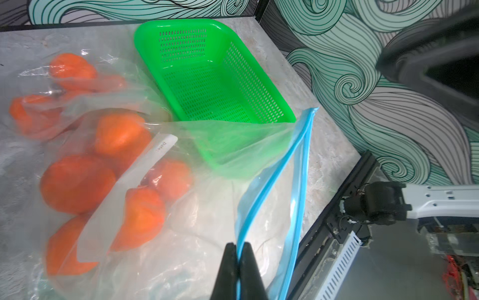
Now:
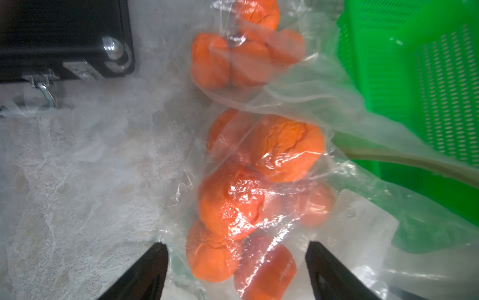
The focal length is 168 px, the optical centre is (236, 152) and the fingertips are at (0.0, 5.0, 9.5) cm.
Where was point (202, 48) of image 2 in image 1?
[18, 107]
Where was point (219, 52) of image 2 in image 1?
[37, 104]
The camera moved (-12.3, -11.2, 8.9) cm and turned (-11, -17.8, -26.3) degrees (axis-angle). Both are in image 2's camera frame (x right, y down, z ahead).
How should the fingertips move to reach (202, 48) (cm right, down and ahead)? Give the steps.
Same point in image 1: (18, 107)
Lens distortion: small
With the camera's turn undone = (18, 107) rotated by (11, 17.8, 26.3) degrees = (143, 19)
Disparity in x = 143 − 202 = -59 px
Pixels from centre = 143 − 236 = -93 px
Depth = (focal length × move right − pixels from centre × move ahead) / disparity = (168 × (-12.3) − (-93) × 8.9) / (-59) = (-2066.4 − (-827.7)) / (-59) = -1238.7 / (-59) = 21.0 cm
Right of the camera ≈ -4.3 cm
Down from the camera ≈ -12.2 cm
From the fingertips = (right, down, depth) − fingertips = (-4.3, -12.2, 21.0) − (0.0, 5.0, 9.5) = (-4.3, -17.2, 11.5) cm
Between the fingers? no
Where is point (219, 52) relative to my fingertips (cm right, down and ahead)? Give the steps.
Same point in image 1: (37, 104)
Lens distortion: small
With the camera's turn undone = (37, 104) rotated by (11, 17.8, 26.3) degrees = (155, 20)
Disparity in x = 155 − 219 = -64 px
Pixels from centre = 155 − 236 = -81 px
Depth = (focal length × move right − pixels from centre × move ahead) / disparity = (168 × (-12.3) − (-81) × 8.9) / (-64) = (-2066.4 − (-720.9)) / (-64) = -1345.5 / (-64) = 21.0 cm
Right of the camera ≈ -2.1 cm
Down from the camera ≈ -11.7 cm
From the fingertips = (right, down, depth) − fingertips = (-2.1, -11.7, 21.0) − (0.0, 5.0, 9.5) = (-2.1, -16.7, 11.5) cm
Between the fingers? no
